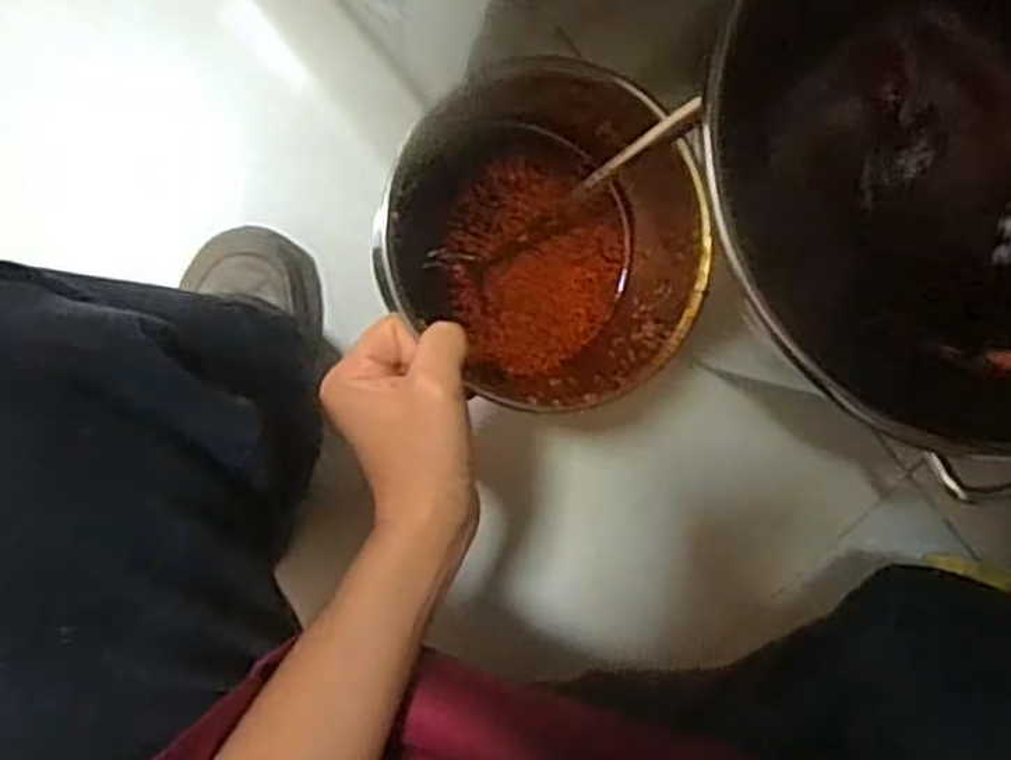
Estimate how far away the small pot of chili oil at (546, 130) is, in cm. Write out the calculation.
Opposite edges: (548, 55), (546, 413)
True size ~ 18.1 cm
Size in pixels = sqrt((548 - 546)**2 + (413 - 55)**2) = 358 px
Focal length ~ 960 px
Distance = focal length * true size / size in pixels = 960 * 18.1 / 358 = 48.5 cm
